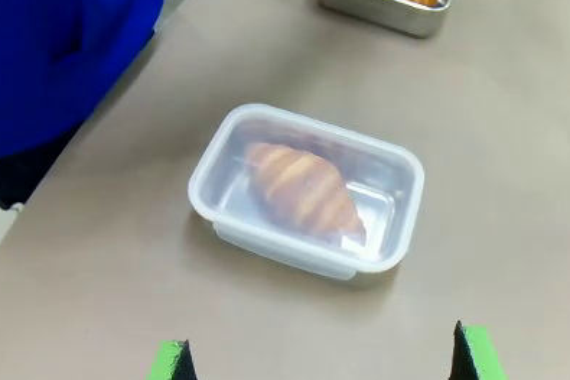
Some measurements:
Which half of the photo, left or right, would you crop off to get rid of the part of the container at (x=378, y=174)?
Right

From the point of view of a person staring straight into this camera, is the container at (x=378, y=174) toward their right or left?
Left

